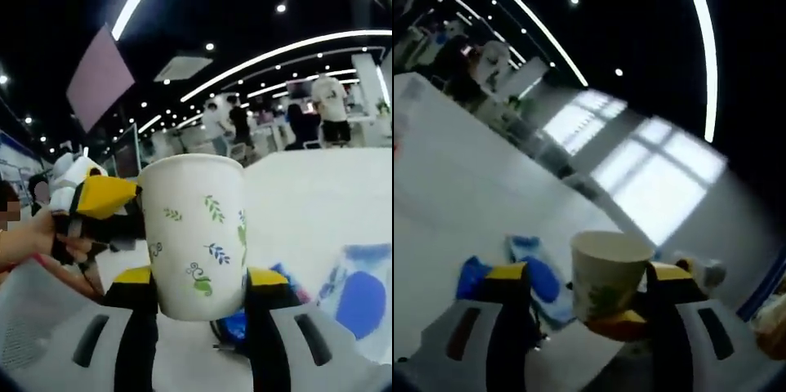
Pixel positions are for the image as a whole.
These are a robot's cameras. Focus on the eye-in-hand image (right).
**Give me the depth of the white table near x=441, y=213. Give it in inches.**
Looks like 8.8 inches.

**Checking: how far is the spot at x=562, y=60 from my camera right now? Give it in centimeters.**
Looks like 388.7 centimeters.

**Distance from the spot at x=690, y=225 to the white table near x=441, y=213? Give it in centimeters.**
About 250.6 centimeters apart.

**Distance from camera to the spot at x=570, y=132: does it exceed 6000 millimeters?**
nope

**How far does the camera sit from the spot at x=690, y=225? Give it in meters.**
It's 2.073 meters away.

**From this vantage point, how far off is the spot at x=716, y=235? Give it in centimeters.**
Roughly 183.9 centimeters.

